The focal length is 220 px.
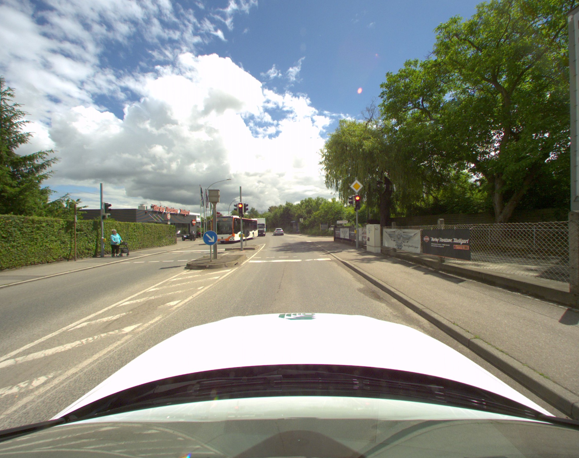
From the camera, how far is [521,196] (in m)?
15.6

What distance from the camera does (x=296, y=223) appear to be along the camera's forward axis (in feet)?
188

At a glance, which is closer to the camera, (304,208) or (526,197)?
(526,197)

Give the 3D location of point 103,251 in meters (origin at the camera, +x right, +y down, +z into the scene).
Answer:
(-10.83, 1.29, 13.27)

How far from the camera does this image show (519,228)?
46.5 feet

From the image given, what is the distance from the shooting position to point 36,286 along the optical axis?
6847 mm

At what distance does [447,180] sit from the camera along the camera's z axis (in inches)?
869

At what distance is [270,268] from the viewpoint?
27.6ft

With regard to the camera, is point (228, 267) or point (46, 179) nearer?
point (228, 267)

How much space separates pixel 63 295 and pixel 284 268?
601 cm

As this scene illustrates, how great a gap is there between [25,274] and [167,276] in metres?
5.92

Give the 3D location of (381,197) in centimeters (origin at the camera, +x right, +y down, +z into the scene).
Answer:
(894, -298, 2153)

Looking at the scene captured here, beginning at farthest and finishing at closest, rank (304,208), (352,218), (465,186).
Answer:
(304,208)
(352,218)
(465,186)

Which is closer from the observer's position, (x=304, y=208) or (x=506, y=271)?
(x=506, y=271)

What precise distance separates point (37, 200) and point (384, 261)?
17.9 meters

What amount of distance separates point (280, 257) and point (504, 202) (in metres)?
18.1

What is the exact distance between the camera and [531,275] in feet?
16.2

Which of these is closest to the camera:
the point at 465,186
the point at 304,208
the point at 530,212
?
the point at 530,212

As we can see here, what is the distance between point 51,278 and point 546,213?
24.2 meters

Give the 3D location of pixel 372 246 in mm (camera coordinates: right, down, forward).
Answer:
(4077, 868, 10952)

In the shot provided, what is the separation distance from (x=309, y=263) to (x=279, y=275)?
2455 millimetres

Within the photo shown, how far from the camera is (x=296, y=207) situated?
64.5m

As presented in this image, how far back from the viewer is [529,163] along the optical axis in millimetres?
10671
